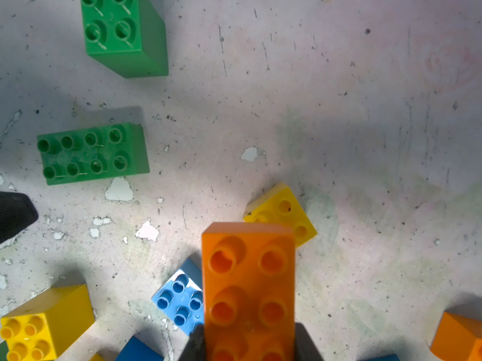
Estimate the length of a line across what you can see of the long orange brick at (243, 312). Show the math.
True span ≈ 2.9 cm
Opposite edges: (204, 312), (294, 312)
Span in pixels = 294 − 204 = 90 px
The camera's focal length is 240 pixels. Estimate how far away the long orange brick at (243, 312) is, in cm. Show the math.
Depth = focal length × true span ÷ span in pixels = 240 × 2.9 ÷ 90 = 7.7 cm
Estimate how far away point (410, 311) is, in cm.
18.0
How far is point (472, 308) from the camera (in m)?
0.177
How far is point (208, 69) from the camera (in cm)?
16.8
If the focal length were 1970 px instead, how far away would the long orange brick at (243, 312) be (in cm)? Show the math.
Depth = focal length × true span ÷ span in pixels = 1970 × 2.9 ÷ 90 = 63.5 cm
